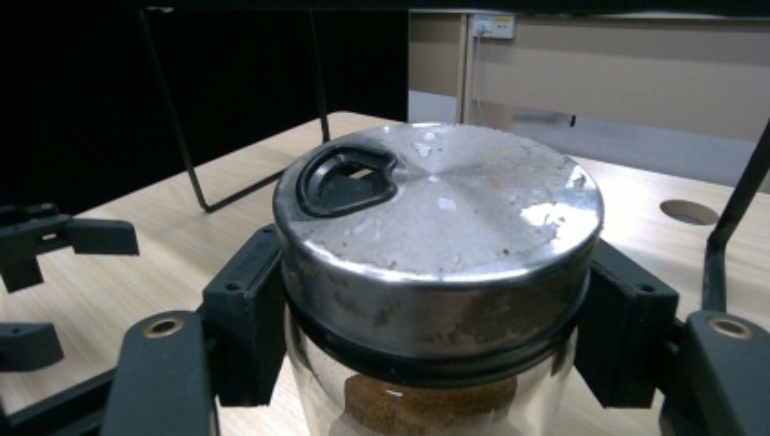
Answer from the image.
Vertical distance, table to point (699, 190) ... 0 inches
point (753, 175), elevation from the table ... 3 inches
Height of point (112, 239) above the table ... 3 inches
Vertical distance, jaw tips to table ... 6 inches
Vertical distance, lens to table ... 9 inches
